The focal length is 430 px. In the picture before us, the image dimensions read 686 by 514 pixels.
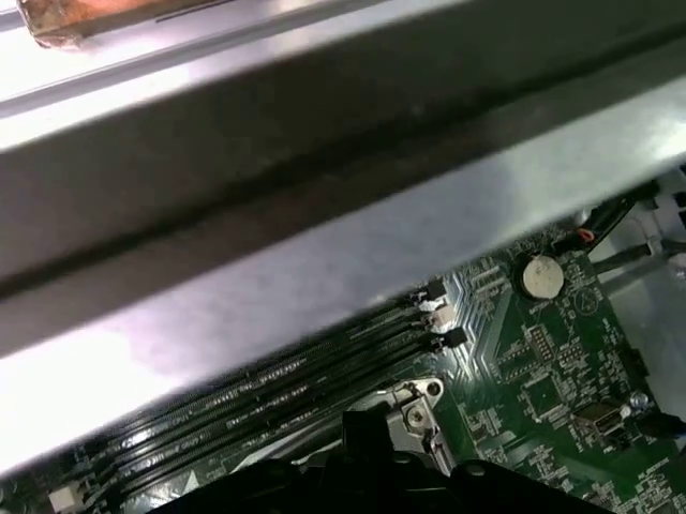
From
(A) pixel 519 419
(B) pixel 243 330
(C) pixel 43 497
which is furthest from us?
(A) pixel 519 419

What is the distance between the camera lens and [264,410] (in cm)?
16.8

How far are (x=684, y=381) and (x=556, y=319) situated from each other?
85 millimetres

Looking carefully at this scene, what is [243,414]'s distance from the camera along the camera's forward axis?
167 mm

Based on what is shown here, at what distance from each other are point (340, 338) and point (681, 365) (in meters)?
0.180

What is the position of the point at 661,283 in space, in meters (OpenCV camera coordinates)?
(0.168, 0.011, 0.220)

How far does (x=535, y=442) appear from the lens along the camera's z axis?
185mm

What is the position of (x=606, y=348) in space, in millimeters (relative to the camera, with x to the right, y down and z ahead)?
(123, 41, 196)

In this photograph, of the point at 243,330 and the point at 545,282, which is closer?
the point at 243,330

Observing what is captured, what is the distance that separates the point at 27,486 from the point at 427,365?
0.158 m

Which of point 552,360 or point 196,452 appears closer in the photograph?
point 196,452

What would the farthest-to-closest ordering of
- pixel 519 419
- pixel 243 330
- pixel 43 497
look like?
pixel 519 419 > pixel 43 497 > pixel 243 330

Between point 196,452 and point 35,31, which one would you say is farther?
point 35,31

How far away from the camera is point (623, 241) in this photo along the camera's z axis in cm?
22.2

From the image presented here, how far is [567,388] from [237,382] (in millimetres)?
145

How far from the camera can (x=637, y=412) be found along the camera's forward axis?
0.194 m

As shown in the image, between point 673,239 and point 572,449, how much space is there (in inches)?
4.90

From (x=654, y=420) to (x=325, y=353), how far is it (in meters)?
0.153

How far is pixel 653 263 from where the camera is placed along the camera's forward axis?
22.1cm

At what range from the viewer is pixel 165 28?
203 mm

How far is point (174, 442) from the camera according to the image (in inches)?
6.37

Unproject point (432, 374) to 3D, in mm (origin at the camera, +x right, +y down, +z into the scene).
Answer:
(39, 48, 181)

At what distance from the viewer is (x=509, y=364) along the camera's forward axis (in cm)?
18.7
